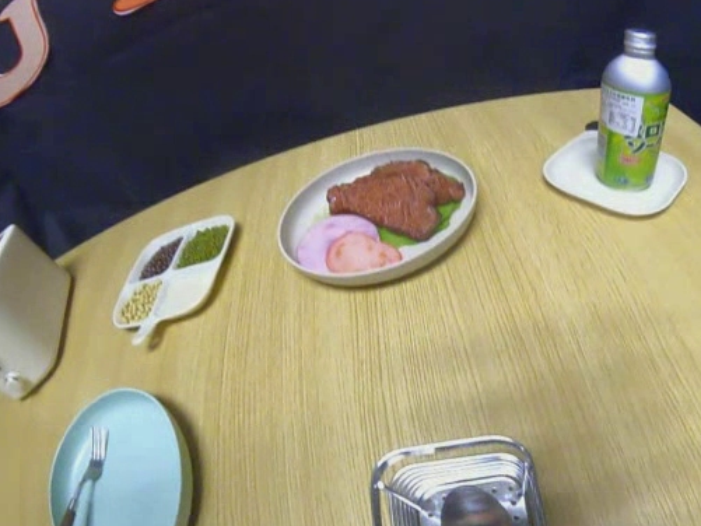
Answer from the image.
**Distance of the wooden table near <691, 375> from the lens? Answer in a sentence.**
The depth is 24.6 cm.

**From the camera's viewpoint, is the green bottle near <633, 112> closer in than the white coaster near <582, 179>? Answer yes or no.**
Yes

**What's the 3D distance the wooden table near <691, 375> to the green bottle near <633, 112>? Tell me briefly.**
26.2 cm

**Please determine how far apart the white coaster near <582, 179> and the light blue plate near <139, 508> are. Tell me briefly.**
roughly 55.7 cm

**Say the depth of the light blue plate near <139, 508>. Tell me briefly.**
About 32.3 cm.

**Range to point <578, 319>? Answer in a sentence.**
I'd estimate 31.3 cm.

